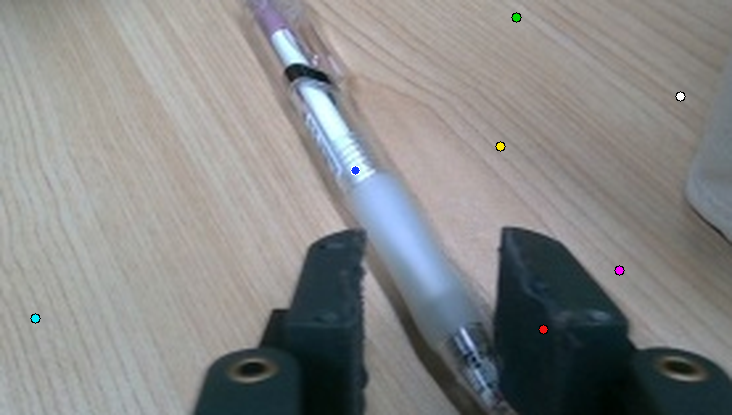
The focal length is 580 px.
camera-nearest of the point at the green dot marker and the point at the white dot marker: point at the white dot marker
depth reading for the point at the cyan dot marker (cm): 12.4
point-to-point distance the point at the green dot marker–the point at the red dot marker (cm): 11.6
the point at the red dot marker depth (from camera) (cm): 7.1
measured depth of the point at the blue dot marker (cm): 12.1
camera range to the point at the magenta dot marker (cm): 11.4
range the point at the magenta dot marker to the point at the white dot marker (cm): 5.4
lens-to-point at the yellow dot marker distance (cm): 13.6
